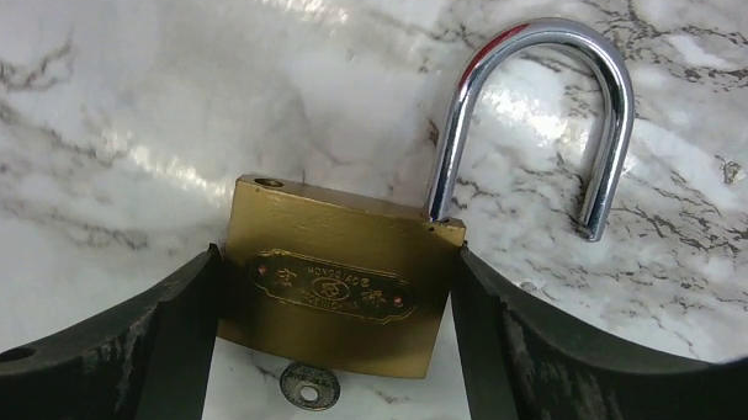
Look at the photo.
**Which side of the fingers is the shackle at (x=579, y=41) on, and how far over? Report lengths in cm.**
6.8 cm to the right

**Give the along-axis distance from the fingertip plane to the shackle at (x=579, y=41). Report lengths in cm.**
3.8 cm

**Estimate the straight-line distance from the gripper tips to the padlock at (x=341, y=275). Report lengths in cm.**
1.0 cm

